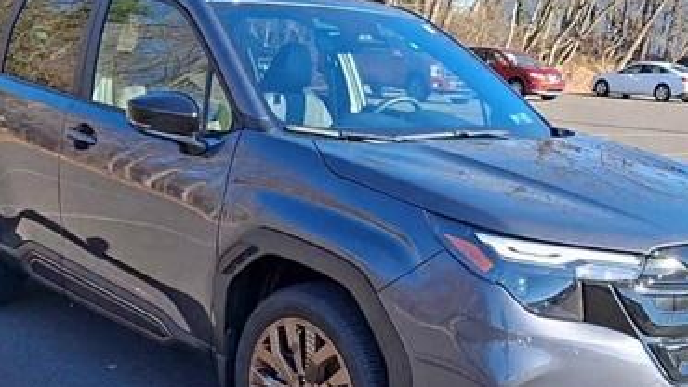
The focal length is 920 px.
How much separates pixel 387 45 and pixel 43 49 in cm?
173

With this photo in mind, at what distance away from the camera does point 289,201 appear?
3.11 meters

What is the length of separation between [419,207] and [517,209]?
293 mm

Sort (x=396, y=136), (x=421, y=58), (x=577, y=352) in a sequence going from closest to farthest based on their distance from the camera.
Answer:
1. (x=577, y=352)
2. (x=396, y=136)
3. (x=421, y=58)

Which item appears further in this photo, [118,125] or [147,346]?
[147,346]

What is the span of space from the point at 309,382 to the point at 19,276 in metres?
2.52

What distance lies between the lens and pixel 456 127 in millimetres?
3771

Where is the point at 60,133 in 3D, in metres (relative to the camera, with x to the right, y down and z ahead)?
(-1.26, -0.27, 4.19)

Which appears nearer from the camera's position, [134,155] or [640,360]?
[640,360]

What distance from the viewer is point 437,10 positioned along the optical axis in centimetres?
3748

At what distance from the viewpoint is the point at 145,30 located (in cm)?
403

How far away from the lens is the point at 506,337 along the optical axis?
2530 mm

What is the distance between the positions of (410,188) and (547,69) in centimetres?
2790

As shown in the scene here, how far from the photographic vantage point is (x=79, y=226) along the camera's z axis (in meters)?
4.11

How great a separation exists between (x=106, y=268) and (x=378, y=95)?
1.37 metres

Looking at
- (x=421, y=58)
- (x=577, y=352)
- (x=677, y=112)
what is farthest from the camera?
(x=677, y=112)

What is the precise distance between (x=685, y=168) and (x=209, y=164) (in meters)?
1.85

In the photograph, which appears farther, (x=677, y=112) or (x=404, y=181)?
(x=677, y=112)

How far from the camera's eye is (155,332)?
12.4 ft

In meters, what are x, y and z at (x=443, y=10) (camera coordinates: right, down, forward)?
(4.14, -7.57, 38.54)

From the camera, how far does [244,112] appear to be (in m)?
3.42

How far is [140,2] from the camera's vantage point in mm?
4094

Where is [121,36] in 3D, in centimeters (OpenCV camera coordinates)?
(-97, -69, 413)
